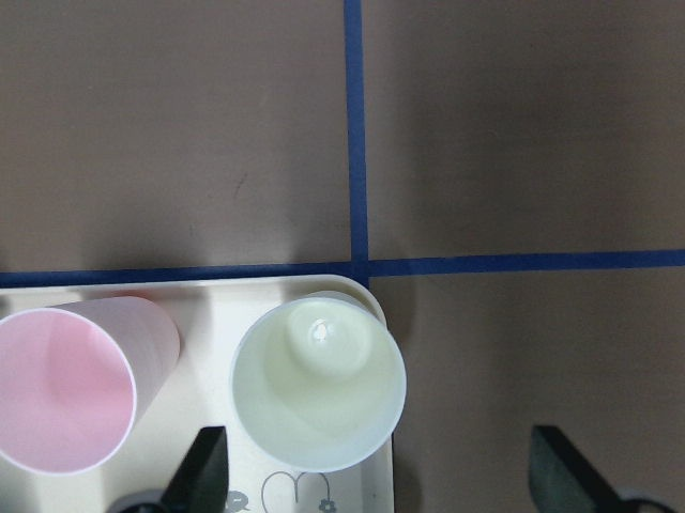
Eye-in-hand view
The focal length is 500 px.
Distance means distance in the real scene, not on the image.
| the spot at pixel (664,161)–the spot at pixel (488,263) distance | 11.3 centimeters |
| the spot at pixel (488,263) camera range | 28.7 centimeters |
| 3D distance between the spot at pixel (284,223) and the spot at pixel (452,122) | 11.1 centimeters |
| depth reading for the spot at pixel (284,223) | 28.7 centimeters |
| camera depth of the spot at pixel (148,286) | 29.1 centimeters |
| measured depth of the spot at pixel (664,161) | 27.8 centimeters |
